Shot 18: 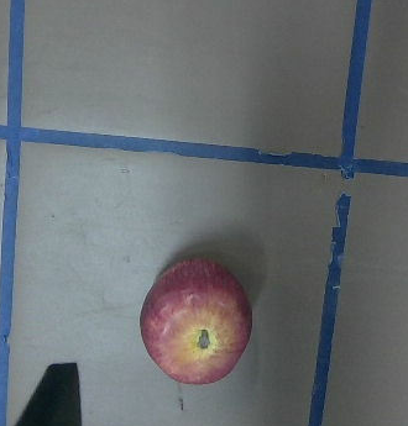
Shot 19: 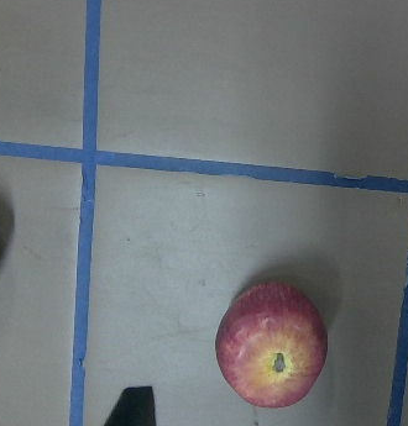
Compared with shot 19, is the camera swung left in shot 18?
no
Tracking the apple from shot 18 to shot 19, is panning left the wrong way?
yes
